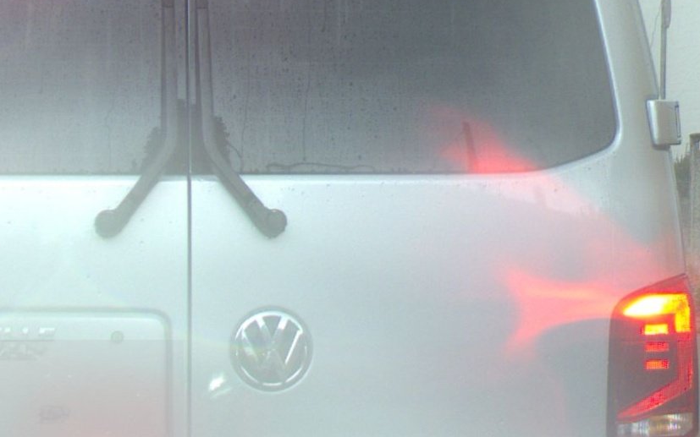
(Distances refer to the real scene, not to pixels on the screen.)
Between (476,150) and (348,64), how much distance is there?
252 millimetres

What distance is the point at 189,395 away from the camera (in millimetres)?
4698

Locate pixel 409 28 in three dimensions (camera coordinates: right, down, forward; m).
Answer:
(0.10, -0.31, 4.70)

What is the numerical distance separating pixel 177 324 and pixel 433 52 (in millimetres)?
613

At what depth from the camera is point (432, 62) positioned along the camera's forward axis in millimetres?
4801

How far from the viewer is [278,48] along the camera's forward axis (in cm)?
469

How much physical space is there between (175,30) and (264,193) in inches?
11.9

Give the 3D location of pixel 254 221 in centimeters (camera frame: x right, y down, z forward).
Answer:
(-15, 1, 467)

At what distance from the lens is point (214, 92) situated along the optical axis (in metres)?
4.72

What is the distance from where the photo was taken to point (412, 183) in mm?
4767

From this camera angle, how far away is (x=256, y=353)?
15.5 feet

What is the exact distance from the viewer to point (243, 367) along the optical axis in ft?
15.4

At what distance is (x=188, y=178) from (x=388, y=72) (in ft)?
1.24

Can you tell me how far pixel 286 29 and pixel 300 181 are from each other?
25 centimetres

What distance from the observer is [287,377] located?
4.71 meters

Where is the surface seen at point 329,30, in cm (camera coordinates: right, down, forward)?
(-3, -30, 469)

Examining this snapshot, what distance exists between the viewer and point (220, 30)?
4.70m

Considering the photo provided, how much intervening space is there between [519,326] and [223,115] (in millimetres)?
621
